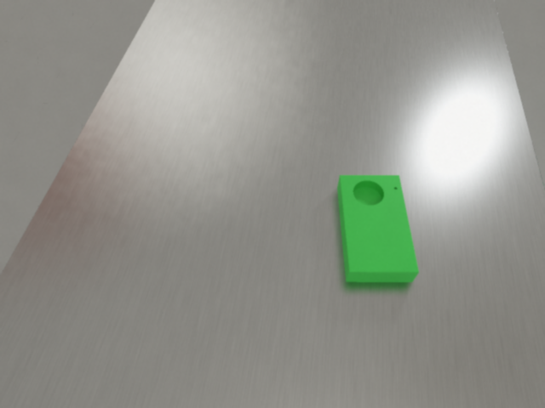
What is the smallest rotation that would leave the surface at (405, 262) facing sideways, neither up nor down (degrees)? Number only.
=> 90
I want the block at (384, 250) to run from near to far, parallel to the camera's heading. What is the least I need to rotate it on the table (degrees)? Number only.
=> 2
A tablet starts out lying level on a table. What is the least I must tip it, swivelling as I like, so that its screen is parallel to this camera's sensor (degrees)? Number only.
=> 34
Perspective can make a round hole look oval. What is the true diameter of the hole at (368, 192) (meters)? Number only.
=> 0.037
